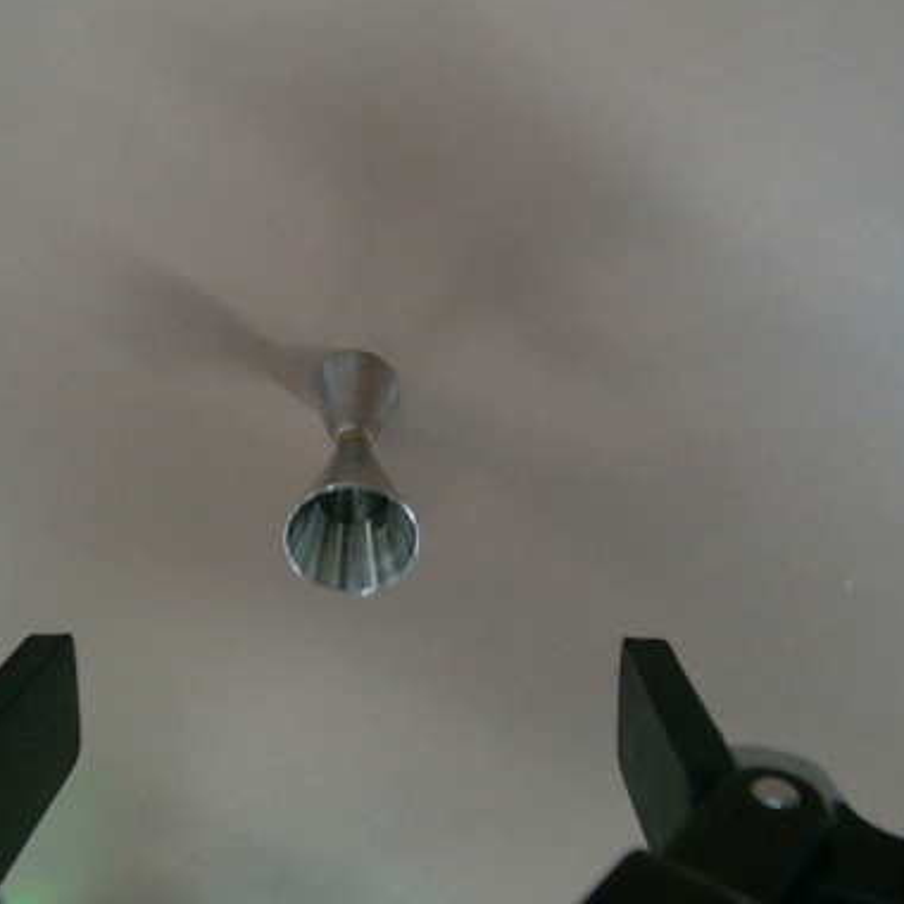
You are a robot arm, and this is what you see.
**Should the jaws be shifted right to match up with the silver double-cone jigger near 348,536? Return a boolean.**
false

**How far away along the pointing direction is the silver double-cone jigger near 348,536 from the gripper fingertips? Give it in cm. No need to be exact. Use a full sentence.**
To be level with the silver double-cone jigger near 348,536, the gripper must still advance 17 cm.

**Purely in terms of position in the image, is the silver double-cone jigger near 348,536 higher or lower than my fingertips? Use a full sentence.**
In the image, the silver double-cone jigger near 348,536 appears higher than the fingertips.

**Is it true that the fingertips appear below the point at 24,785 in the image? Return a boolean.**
False.

